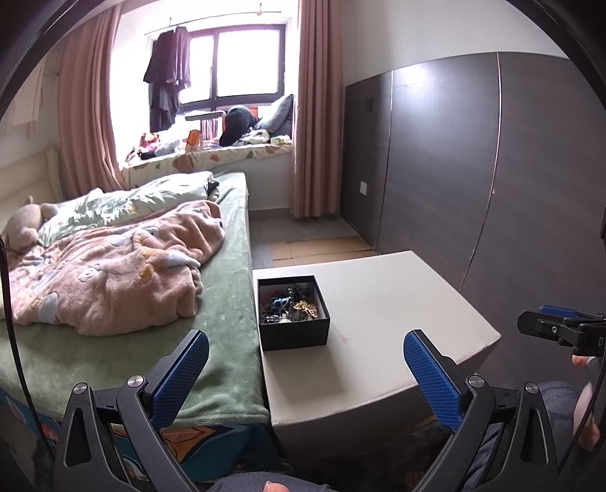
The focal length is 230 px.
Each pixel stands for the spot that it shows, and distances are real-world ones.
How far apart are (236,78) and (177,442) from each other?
3095 millimetres

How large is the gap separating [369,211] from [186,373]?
1611 millimetres

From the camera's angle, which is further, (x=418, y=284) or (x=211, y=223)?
(x=211, y=223)

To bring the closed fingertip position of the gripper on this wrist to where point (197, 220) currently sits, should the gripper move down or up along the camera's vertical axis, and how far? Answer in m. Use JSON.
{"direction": "up", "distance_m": 0.158}

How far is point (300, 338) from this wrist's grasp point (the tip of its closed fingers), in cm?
22.4

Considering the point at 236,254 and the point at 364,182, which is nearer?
the point at 236,254

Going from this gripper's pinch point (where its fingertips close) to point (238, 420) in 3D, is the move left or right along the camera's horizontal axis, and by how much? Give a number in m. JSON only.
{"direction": "left", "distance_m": 0.084}

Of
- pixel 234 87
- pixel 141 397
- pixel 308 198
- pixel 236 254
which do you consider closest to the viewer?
pixel 141 397

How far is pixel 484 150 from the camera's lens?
1.898 feet

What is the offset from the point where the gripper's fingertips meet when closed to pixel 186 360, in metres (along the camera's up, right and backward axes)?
(-0.007, -0.050, 0.046)

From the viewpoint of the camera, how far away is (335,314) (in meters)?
0.424

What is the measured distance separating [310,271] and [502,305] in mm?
701

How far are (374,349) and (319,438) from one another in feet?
0.588

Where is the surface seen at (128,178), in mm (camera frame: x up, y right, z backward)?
(735, -1521, -1493)

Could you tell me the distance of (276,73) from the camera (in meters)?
2.089

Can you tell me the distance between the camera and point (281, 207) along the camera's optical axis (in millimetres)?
2012

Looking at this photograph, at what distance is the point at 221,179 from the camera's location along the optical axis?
145.8 cm

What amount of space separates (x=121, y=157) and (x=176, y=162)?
664 millimetres

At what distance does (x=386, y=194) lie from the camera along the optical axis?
131.7 centimetres

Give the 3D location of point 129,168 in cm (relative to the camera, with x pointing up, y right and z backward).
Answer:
(81.4, -150.8, -146.6)

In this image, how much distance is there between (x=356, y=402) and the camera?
0.876 feet

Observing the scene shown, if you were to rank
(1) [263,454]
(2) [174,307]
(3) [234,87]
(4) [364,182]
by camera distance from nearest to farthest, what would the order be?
1. (1) [263,454]
2. (2) [174,307]
3. (4) [364,182]
4. (3) [234,87]

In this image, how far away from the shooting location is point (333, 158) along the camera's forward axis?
1751mm

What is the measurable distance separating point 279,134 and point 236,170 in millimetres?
508

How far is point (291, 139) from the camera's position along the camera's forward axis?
1.756 m

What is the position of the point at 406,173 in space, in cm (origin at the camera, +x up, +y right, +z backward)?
(47.5, 53.9, -108.5)

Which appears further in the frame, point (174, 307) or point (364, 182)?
point (364, 182)
